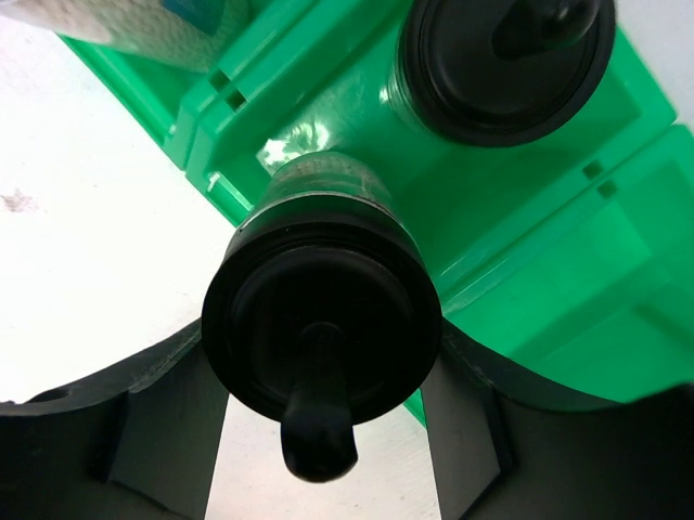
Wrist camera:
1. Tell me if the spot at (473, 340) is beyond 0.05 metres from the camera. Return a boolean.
true
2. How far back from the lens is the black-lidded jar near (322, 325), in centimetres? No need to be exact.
10 centimetres
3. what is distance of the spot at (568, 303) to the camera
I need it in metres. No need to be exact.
0.26 metres
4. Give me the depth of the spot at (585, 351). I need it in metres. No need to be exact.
0.25 metres
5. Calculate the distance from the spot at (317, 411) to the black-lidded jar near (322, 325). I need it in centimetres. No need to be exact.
3 centimetres
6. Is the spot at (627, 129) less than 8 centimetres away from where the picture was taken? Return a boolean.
false
